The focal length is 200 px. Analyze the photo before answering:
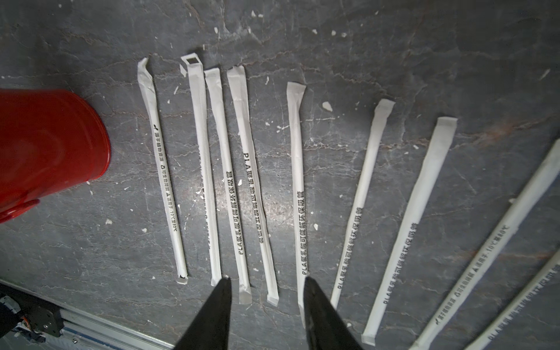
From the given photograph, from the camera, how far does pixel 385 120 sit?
0.487 feet

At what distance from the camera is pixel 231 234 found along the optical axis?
217 mm

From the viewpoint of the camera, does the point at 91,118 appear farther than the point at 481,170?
Yes

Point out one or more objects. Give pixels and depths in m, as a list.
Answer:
- can [45, 145]: 0.160 m
- printed straws [298, 181]: 0.176 m

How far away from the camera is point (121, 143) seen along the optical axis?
207mm

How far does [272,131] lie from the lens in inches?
6.75

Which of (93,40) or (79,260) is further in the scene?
(79,260)

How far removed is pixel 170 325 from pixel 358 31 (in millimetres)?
403

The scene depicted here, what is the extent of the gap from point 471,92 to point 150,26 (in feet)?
0.821

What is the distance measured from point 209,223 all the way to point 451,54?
238mm

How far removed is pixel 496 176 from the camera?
15.0 cm

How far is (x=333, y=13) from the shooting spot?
0.451 feet

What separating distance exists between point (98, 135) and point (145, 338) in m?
0.312

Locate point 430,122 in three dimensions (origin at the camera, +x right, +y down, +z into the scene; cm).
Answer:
(12.1, -3.7, 14.7)

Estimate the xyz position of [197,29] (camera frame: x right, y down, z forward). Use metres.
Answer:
(-0.058, -0.109, 0.157)

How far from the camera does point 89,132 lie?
0.615 ft

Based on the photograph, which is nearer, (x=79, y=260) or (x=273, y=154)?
(x=273, y=154)

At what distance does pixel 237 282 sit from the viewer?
0.238 m
